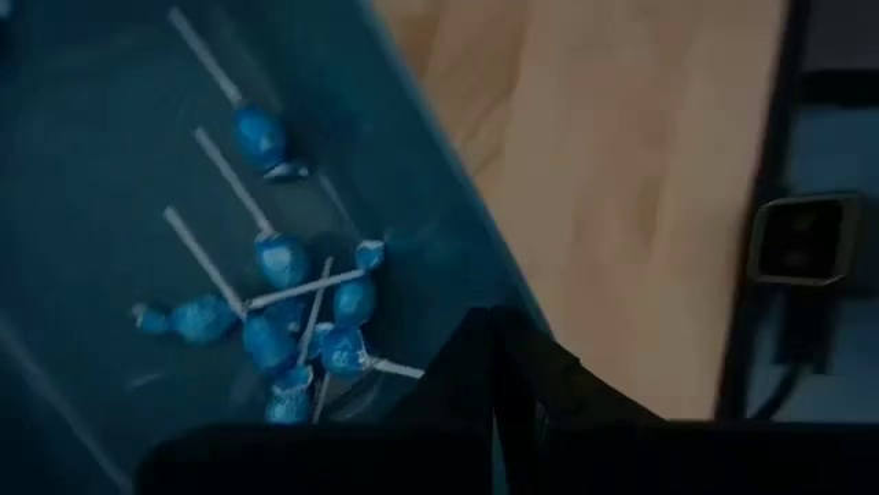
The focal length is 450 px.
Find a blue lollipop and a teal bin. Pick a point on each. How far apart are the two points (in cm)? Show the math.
Blue lollipop: at (282, 256), depth ≈ 18.2 cm
Teal bin: at (111, 94), depth ≈ 18.4 cm
Difference in the image plane ≈ 9.9 cm
Depth difference = 18.4 − 18.2 = 0.2 cm
Distance = √(difference in the image plane² + depth difference²) = √(9.9² + 0.2²) = 9.9 cm
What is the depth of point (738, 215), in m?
0.25
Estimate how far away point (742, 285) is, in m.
0.25
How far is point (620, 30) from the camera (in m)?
0.24
